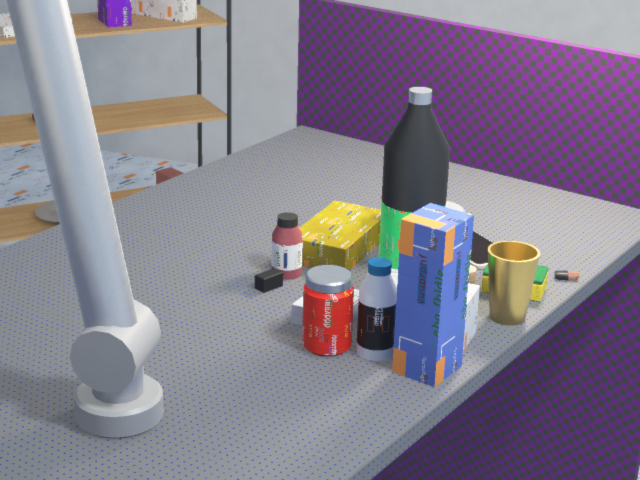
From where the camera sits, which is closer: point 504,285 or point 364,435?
point 364,435

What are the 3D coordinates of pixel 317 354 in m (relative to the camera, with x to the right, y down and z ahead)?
(-0.003, 0.147, 1.594)

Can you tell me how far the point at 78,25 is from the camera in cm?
325.8

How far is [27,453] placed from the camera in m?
1.373

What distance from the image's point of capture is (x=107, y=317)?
1366 millimetres

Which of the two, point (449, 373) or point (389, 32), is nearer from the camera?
point (449, 373)

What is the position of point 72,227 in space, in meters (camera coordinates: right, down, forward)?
(-0.266, -0.013, 1.330)

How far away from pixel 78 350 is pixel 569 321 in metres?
1.136

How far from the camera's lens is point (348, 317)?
5.188 ft

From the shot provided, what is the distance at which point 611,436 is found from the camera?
2276 mm

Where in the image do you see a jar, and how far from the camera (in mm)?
(327,310), 1563 mm

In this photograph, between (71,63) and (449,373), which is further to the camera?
(449,373)

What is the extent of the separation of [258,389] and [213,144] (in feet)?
10.360

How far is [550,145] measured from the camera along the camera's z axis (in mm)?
2162

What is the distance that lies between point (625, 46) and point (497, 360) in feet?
8.598

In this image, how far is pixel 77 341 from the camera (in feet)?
4.494

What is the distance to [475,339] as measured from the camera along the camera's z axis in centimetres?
165.0

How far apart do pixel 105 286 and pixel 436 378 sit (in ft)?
1.421
